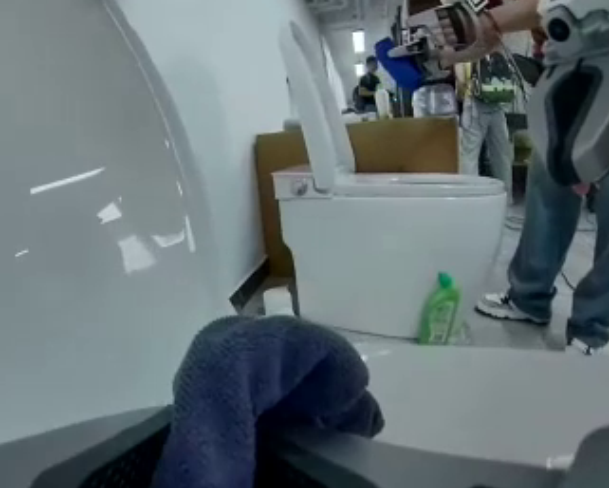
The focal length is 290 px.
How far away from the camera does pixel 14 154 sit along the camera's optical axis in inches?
2.91

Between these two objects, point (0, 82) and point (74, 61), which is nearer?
point (0, 82)

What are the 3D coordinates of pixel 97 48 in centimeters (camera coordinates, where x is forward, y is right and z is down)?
(12.5, -11.2, -12.4)

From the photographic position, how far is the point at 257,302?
3.534 ft

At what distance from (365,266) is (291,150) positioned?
58.5cm

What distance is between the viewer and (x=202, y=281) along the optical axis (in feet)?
0.574

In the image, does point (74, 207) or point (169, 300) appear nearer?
point (74, 207)

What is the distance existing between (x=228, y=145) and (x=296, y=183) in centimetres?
33.1

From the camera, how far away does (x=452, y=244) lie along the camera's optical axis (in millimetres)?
781

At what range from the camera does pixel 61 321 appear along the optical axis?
8.3cm

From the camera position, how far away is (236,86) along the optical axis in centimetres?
106.0

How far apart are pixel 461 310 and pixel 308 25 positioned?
11.335 feet

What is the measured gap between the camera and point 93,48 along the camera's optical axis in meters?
0.122

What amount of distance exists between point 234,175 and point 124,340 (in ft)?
3.144

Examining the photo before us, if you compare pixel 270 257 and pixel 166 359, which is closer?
pixel 166 359

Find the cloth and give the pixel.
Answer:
(255,418)

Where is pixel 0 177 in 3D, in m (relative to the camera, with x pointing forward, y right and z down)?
(0.068, -0.111, -0.030)

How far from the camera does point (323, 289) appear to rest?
3.025 ft
